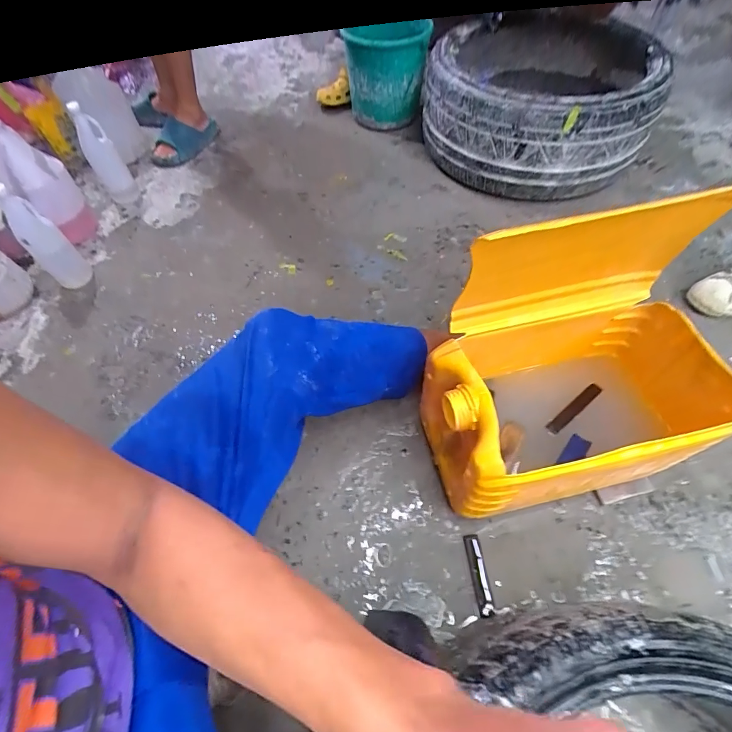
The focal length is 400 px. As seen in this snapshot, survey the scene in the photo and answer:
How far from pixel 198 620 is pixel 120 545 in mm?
67

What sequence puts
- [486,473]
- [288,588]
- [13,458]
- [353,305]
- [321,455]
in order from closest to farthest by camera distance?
[13,458], [288,588], [486,473], [321,455], [353,305]

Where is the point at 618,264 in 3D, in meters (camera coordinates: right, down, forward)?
(0.340, -0.136, 0.543)

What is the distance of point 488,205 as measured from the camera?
1231 millimetres

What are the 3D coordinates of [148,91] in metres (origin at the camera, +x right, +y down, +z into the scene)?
(-0.762, -0.960, 1.414)

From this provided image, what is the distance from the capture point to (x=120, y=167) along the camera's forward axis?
1188 mm

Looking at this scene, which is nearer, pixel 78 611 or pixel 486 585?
pixel 78 611

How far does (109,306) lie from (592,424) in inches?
43.54

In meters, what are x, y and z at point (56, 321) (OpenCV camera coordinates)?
(-0.746, -0.108, 0.973)

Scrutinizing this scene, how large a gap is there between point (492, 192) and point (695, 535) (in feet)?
3.154

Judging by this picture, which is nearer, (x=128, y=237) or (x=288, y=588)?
(x=288, y=588)

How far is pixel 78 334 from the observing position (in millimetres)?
945

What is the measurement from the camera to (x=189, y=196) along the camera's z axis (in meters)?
1.212

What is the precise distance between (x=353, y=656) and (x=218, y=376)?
370 mm

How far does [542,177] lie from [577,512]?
87.4 centimetres

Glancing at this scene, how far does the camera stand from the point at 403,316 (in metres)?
0.995

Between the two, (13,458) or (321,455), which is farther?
(321,455)

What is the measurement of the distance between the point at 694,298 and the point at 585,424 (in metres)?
0.504

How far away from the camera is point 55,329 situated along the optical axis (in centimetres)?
95.9

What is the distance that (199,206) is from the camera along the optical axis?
120.7 cm

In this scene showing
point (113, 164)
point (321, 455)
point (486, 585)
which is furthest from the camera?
point (113, 164)

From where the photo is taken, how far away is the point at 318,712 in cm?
20.1

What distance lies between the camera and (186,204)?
120.9cm
